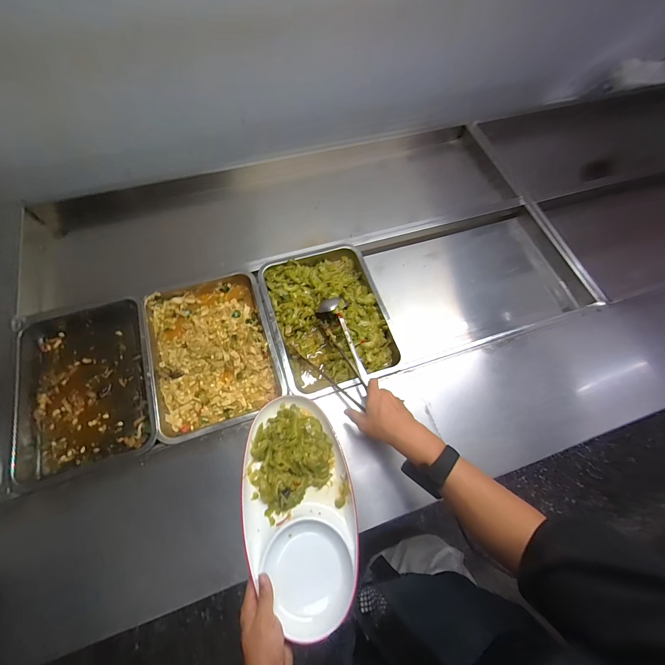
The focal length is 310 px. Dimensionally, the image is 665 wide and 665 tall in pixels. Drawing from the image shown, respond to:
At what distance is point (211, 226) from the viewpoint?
104.5 centimetres

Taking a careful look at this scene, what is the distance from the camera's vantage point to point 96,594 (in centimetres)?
51.5

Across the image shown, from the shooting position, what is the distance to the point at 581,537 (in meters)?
1.361

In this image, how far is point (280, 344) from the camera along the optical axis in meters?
0.681

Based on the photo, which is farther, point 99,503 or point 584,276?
point 584,276

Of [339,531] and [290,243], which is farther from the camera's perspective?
[290,243]

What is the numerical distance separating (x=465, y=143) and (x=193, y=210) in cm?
94.5

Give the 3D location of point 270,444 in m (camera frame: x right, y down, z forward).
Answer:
(-0.112, 0.202, 0.559)

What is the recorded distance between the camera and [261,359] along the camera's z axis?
0.674 m

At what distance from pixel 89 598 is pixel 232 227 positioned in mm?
964

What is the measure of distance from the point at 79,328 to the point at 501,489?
892mm

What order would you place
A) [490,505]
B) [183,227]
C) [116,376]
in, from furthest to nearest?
[183,227] → [116,376] → [490,505]

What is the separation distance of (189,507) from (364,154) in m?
1.001

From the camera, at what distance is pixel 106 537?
1.799 feet

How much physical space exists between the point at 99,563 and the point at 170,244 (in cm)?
86.7

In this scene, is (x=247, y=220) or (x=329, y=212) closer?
(x=329, y=212)

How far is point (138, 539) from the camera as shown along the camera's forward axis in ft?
1.808

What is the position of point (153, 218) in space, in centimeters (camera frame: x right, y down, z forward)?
(-58.4, -37.3, 100.9)

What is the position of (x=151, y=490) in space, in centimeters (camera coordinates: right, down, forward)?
(-33.7, 29.5, 57.6)

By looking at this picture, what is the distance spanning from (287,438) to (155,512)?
0.280m

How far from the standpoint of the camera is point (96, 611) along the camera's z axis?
50.7cm

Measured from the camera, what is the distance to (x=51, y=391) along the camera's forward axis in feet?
2.155

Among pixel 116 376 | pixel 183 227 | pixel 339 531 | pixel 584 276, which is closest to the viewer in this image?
pixel 339 531
